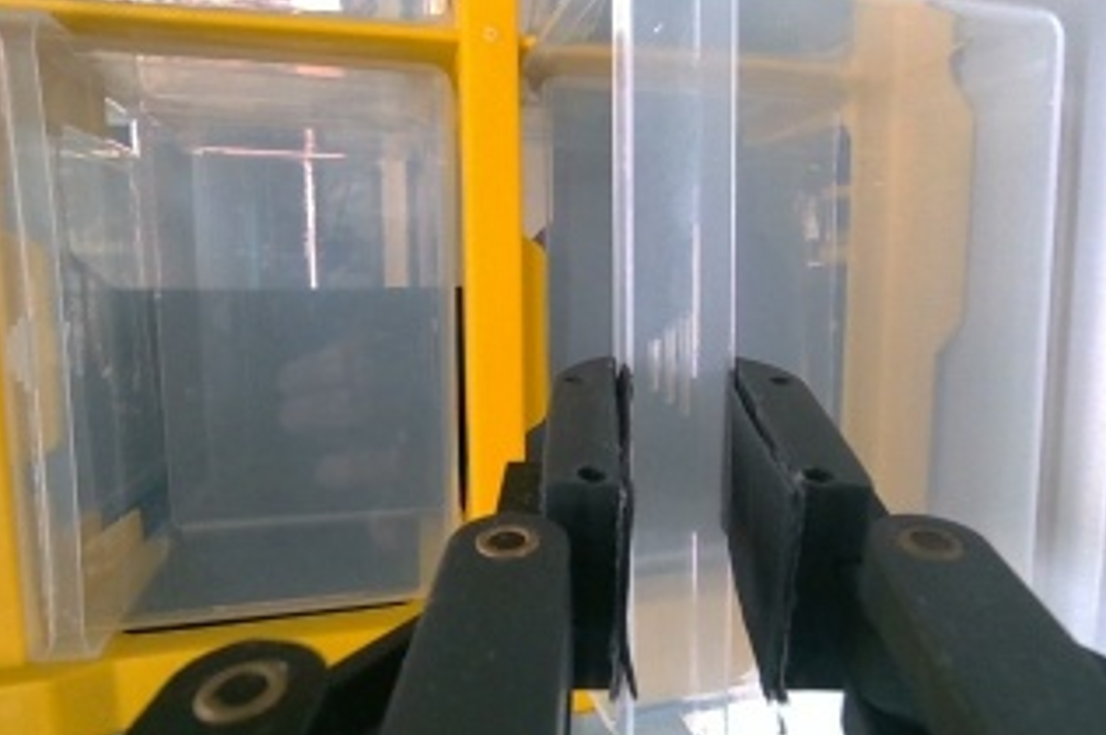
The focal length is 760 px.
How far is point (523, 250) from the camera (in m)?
0.16
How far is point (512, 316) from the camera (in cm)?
15.9
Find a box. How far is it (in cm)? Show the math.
Pixel: (222, 187)
Endpoints: (210, 54), (260, 615)
Apparent span = √((260 − 210)² + (615 − 54)²) = 563 px
True span ≈ 11.3 cm
Depth = focal length × true span / apparent span = 760 × 11.3 / 563 = 15.3 cm
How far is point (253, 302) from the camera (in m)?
0.16
